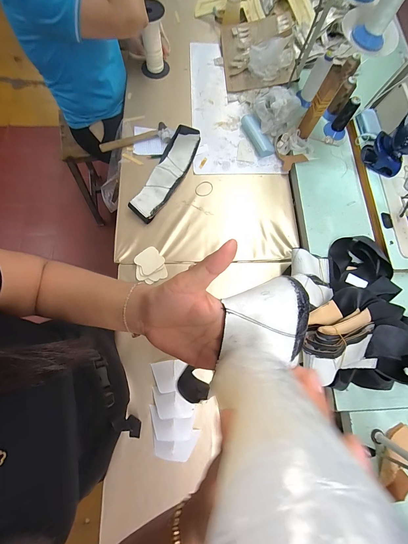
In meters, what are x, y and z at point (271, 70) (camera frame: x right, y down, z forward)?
(0.230, -0.682, 0.825)

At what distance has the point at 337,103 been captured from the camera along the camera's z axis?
0.773 m

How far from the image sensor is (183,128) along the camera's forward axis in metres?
0.723

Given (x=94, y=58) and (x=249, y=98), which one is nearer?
(x=94, y=58)

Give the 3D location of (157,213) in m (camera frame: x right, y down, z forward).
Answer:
(-0.134, -0.170, 0.704)

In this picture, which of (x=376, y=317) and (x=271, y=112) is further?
(x=271, y=112)

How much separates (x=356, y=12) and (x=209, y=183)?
19.02 inches

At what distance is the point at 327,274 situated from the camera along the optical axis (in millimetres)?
626

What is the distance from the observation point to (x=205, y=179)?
0.751m

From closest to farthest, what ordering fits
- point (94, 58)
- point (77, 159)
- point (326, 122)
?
point (94, 58), point (326, 122), point (77, 159)

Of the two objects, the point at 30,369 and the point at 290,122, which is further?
the point at 290,122

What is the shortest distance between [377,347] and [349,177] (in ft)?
1.647

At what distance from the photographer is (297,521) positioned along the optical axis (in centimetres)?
56.8

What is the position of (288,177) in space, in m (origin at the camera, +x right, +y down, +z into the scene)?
(0.266, -0.298, 0.765)

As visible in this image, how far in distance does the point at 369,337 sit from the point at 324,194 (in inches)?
16.64

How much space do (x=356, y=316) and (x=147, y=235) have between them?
0.561 metres

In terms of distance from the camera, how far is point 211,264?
0.191 m

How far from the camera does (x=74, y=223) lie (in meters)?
1.482

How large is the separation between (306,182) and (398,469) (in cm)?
73.6

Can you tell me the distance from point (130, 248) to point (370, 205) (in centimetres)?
70.4

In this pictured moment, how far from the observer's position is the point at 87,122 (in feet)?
2.765

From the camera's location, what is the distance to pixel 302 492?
58.4cm

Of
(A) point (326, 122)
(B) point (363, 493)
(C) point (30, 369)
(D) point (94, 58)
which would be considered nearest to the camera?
(C) point (30, 369)
